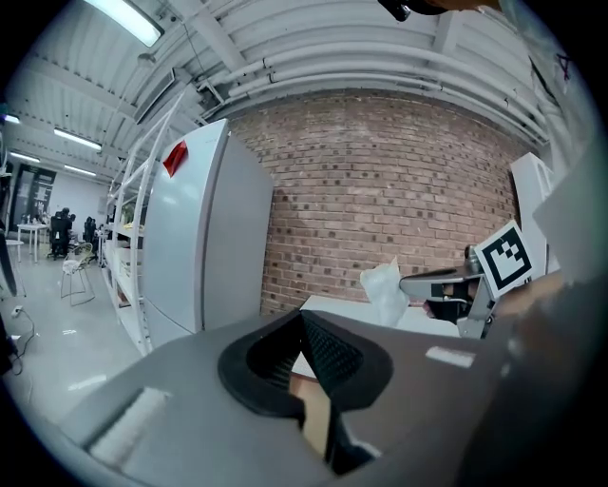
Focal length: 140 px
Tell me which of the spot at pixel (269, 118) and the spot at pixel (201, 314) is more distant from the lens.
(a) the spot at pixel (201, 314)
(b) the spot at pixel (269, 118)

(b) the spot at pixel (269, 118)

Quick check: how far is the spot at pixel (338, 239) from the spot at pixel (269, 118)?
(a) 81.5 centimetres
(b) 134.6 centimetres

(b) 134.6 centimetres

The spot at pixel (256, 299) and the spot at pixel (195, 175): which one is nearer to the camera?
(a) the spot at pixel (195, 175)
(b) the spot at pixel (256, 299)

(a) the spot at pixel (195, 175)

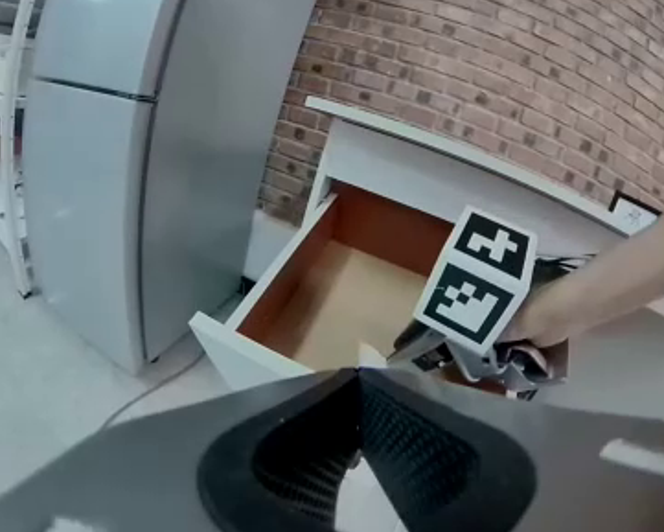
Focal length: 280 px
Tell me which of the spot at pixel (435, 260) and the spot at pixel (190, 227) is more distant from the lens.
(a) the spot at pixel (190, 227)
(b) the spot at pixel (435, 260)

(a) the spot at pixel (190, 227)

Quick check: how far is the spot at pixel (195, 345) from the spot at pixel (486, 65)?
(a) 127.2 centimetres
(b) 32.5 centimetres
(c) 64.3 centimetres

(a) 127.2 centimetres

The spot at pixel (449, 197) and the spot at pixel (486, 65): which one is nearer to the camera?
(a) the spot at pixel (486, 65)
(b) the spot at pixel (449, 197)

(b) the spot at pixel (449, 197)

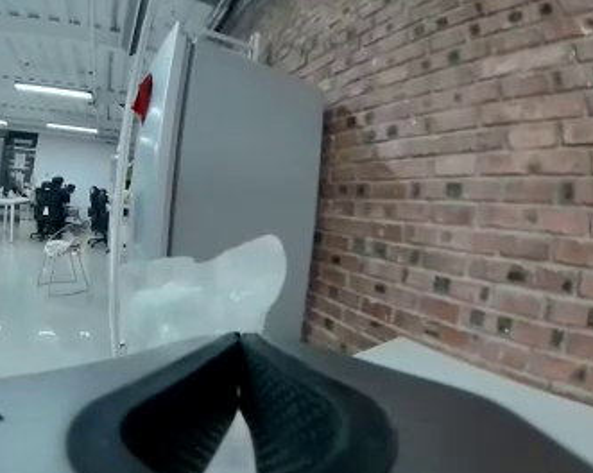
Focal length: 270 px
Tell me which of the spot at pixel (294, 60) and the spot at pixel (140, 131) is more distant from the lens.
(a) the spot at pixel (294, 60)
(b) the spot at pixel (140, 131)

(a) the spot at pixel (294, 60)

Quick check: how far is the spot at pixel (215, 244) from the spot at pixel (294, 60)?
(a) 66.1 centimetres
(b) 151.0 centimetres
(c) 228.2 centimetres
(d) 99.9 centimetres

(d) 99.9 centimetres

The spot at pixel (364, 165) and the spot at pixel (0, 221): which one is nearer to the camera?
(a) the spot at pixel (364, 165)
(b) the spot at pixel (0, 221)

(a) the spot at pixel (364, 165)

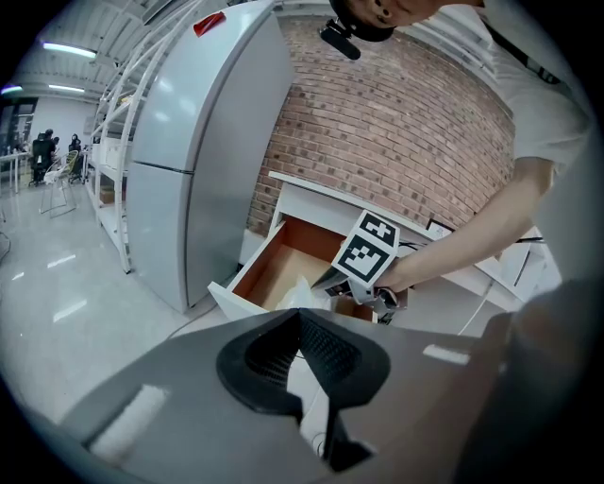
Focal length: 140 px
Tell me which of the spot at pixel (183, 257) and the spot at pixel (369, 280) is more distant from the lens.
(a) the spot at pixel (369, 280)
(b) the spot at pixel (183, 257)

(b) the spot at pixel (183, 257)

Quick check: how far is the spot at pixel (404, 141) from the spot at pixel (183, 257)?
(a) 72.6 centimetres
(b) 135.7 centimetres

(b) 135.7 centimetres

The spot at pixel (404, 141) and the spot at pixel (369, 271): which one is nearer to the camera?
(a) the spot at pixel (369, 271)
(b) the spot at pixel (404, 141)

(a) the spot at pixel (369, 271)

